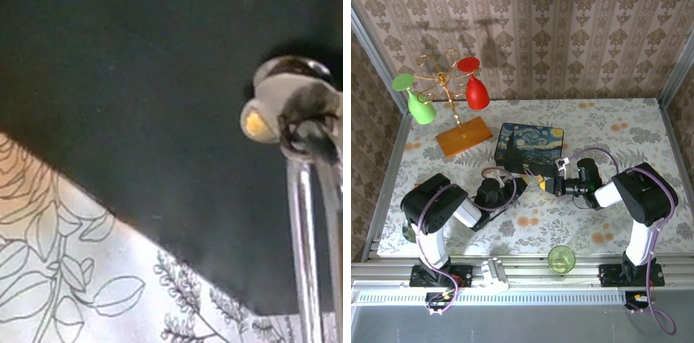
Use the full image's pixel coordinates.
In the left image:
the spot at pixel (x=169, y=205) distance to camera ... 141 mm
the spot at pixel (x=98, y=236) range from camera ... 142 mm
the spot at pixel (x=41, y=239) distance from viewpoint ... 126 mm
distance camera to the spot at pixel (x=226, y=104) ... 106 mm
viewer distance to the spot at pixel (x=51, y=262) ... 127 mm
